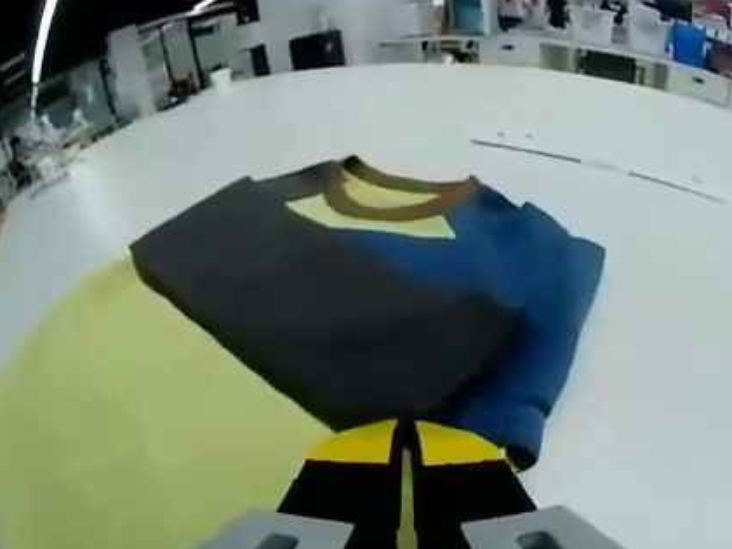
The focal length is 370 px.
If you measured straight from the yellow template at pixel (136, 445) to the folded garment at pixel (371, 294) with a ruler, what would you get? 6.2 inches.
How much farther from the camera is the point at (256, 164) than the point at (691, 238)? 9.4 inches.
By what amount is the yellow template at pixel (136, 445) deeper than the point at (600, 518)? 2.2 inches.
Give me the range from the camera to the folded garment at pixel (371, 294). 8.1 inches.
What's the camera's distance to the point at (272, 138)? 20.3 inches.
